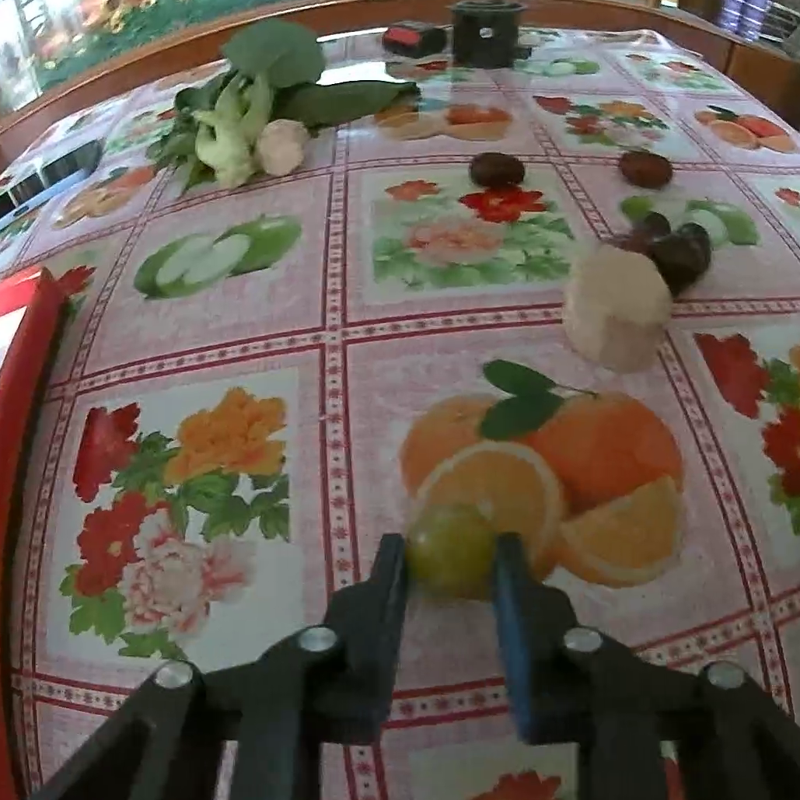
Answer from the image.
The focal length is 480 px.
Is the green fruit at pixel (448, 539)'s width bigger than 0.05 metres? Format: JSON
Answer:
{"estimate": false}
What distance is the green fruit at pixel (448, 539) from the camera at? (Unit: m) Format: JSON
Answer:
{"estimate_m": 0.110}
